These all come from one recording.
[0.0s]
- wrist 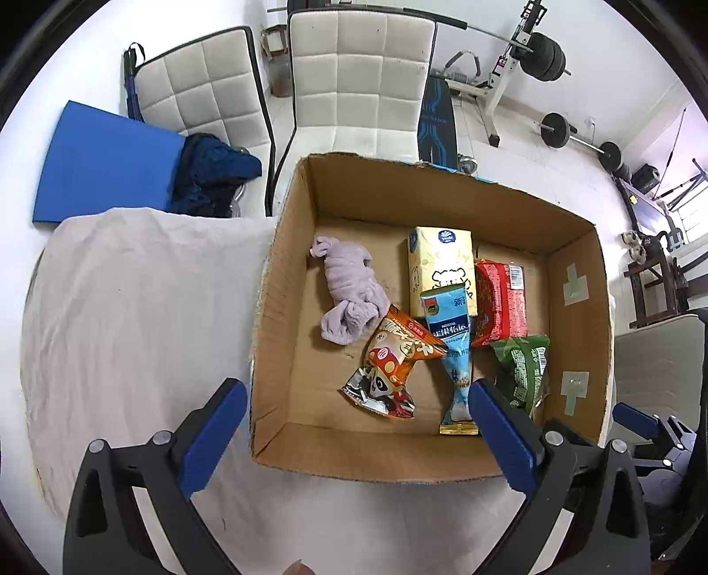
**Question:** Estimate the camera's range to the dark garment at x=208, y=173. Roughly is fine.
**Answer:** roughly 0.60 metres

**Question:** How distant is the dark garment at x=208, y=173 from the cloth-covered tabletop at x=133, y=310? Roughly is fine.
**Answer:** roughly 0.49 metres

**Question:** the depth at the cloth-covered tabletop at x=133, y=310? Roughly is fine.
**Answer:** roughly 0.27 metres

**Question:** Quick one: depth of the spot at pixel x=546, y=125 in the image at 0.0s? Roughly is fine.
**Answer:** roughly 1.28 metres

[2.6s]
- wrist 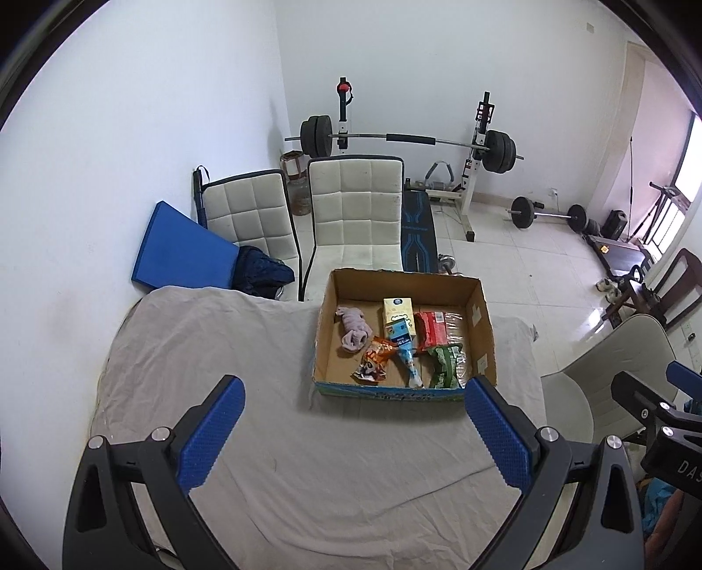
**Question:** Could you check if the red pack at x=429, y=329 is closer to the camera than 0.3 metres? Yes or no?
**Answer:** no

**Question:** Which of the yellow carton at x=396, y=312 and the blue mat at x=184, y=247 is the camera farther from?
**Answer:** the blue mat

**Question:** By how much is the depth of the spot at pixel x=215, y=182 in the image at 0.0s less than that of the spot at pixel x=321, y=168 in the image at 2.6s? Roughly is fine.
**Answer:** 0.36 metres

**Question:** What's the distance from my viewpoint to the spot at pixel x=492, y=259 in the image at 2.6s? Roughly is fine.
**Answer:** roughly 1.72 metres

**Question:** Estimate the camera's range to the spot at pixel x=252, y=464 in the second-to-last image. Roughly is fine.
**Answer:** roughly 0.24 metres

